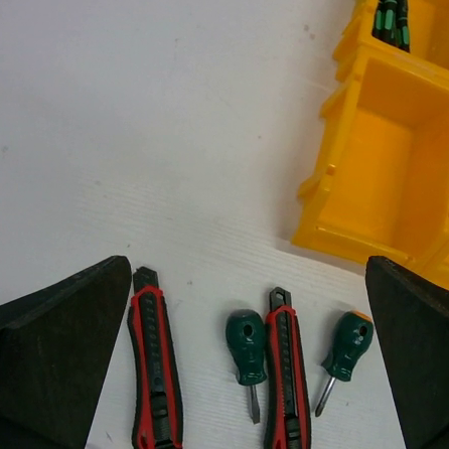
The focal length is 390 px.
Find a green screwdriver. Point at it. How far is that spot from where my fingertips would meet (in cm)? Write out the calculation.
Where the fingertips would meet: at (246, 264), depth ≈ 14.9 cm
Green screwdriver: at (245, 325), depth ≈ 31.8 cm
Ahead = object depth − fingertip depth = 31.8 − 14.9 = 16.9 cm
Right of the fingertips ≈ -0.8 cm
Down from the fingertips ≈ 6.8 cm
Distance = √(ahead² + right² + down²) = √(16.9² + (-0.8)² + 6.8²) = 18.2 cm
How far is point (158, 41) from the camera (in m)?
0.372
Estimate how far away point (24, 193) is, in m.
0.322
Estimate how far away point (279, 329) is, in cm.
33.8
